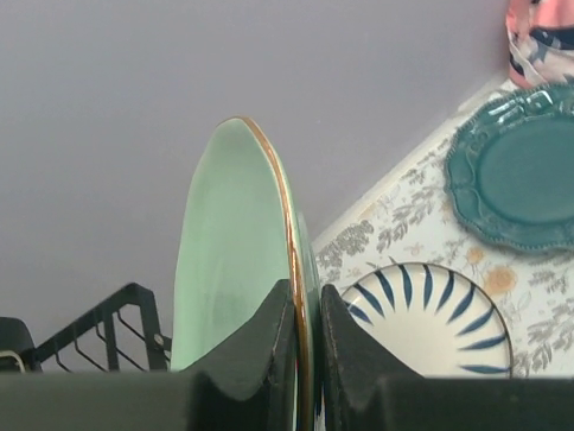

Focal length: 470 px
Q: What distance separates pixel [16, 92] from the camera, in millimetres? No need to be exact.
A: approximately 361 mm
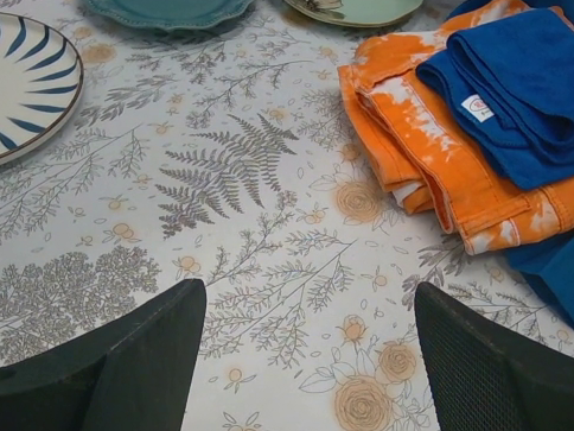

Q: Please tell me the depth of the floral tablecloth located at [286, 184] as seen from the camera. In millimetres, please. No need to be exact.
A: approximately 405 mm
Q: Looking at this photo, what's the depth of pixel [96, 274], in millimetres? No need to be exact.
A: approximately 342 mm
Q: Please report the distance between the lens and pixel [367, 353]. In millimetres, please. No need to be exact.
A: approximately 325 mm
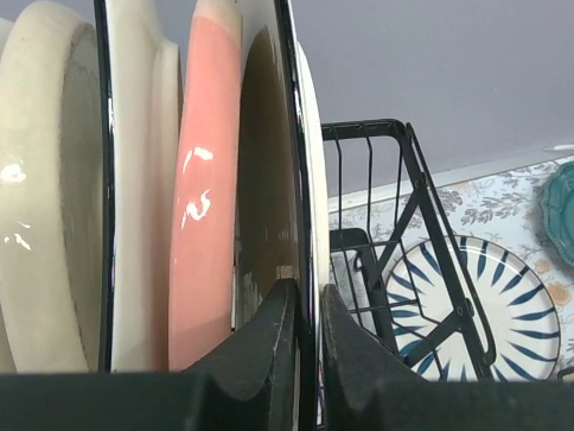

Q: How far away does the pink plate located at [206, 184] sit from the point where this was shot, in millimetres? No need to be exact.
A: approximately 122 mm
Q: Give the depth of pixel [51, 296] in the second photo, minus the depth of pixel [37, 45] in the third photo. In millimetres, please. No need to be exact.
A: 172 mm
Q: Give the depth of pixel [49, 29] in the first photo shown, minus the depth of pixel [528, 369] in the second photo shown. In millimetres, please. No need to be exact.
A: 271 mm
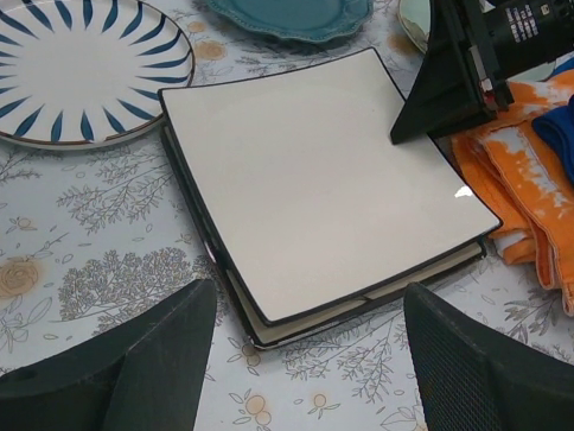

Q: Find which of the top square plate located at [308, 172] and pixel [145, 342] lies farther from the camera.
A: the top square plate located at [308, 172]
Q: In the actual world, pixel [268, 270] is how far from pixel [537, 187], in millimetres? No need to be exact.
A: approximately 235 mm
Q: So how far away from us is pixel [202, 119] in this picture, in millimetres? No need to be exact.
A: approximately 381 mm
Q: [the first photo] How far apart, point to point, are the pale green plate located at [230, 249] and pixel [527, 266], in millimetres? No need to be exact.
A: approximately 355 mm
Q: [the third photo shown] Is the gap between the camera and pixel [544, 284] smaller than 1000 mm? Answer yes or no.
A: yes
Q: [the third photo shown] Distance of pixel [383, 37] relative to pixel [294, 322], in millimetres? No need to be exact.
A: approximately 363 mm
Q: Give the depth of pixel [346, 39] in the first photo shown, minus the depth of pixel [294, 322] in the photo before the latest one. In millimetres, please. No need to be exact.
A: 350 mm
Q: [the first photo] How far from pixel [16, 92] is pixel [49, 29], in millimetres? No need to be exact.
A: approximately 54 mm
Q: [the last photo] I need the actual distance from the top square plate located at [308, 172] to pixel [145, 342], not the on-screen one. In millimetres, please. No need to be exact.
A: approximately 291 mm
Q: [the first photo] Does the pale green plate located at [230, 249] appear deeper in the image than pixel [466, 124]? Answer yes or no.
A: no
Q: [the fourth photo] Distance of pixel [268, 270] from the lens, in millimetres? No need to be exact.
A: approximately 320 mm
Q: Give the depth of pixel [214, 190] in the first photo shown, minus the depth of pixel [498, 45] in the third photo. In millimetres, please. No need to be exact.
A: -230 mm
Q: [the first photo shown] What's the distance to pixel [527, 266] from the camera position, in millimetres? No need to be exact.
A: approximately 453 mm
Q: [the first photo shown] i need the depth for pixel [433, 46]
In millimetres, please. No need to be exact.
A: approximately 520 mm
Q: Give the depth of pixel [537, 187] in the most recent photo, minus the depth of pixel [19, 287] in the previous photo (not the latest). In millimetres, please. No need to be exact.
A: 235 mm
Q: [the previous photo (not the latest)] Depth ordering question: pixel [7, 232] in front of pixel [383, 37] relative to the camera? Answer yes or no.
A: yes
